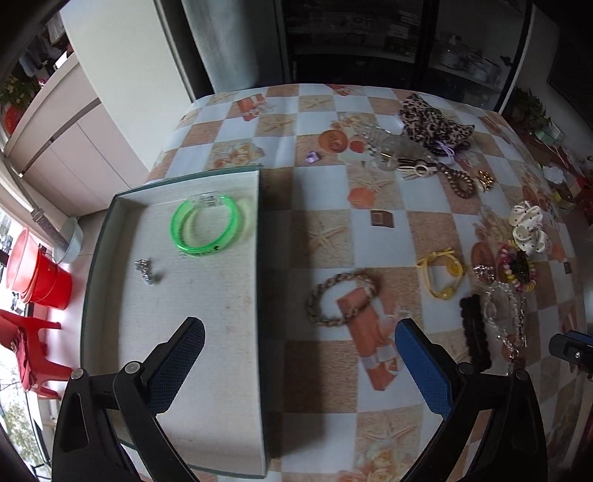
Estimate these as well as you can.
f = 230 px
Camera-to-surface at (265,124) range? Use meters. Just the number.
0.311
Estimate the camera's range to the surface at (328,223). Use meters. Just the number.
0.230
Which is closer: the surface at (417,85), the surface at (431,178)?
surface at (431,178)
